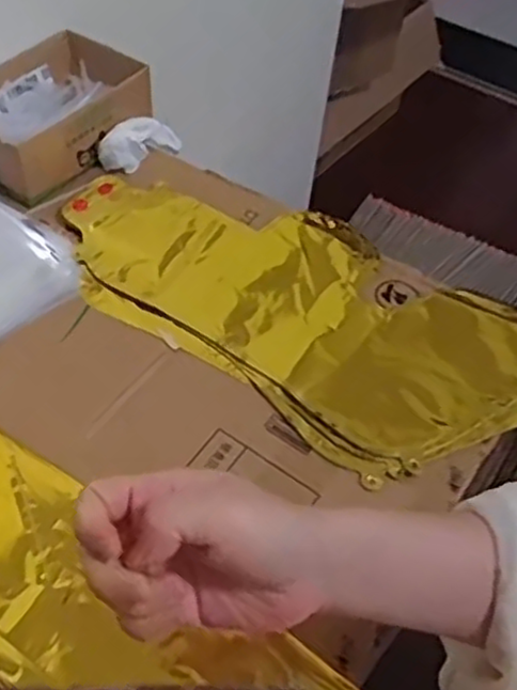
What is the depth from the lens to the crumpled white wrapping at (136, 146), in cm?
77.3
